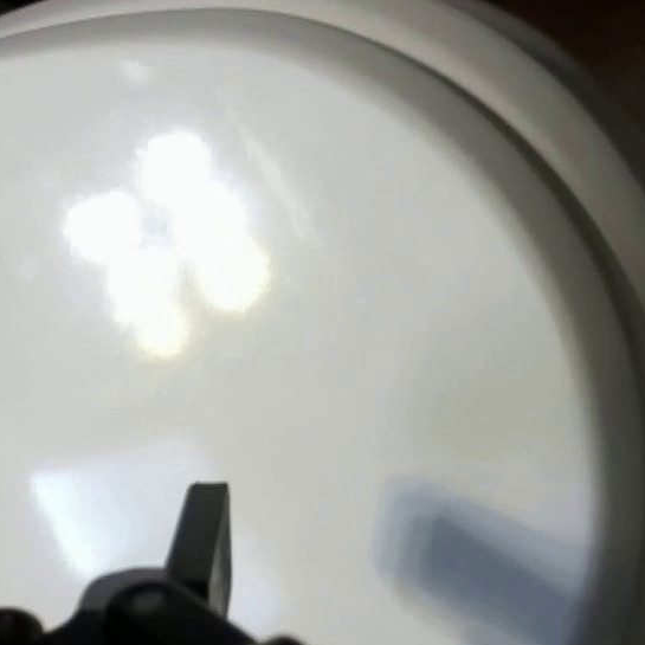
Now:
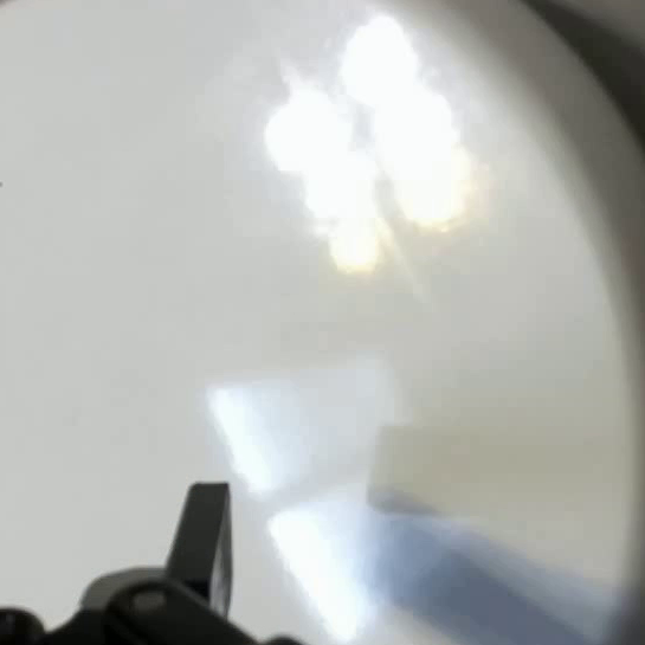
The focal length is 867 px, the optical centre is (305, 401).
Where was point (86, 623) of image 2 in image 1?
on the gripper
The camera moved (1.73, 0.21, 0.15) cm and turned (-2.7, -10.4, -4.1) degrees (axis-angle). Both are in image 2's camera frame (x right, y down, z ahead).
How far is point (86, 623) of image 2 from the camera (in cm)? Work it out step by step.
Same point in image 1: it moves with the camera, so can't triangulate
Depth by eye ≈ 11.8 cm
